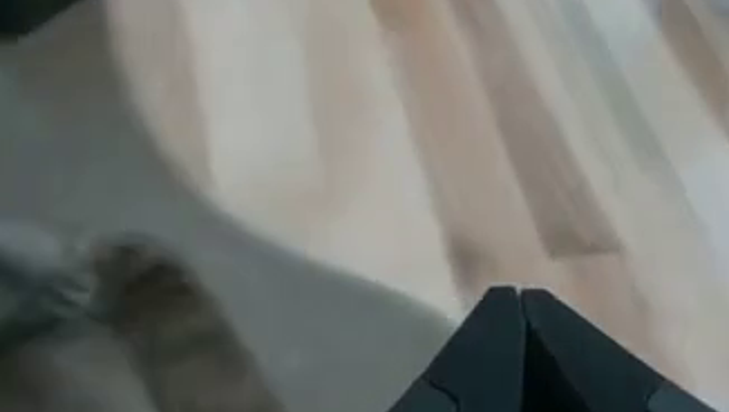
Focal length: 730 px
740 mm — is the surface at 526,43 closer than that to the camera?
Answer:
Yes.
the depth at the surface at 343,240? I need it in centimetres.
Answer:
28.6
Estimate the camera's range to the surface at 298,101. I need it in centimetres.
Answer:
32.6
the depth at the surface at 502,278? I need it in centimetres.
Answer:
28.8
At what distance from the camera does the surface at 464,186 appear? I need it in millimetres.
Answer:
313
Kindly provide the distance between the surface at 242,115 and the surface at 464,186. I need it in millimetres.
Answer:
99
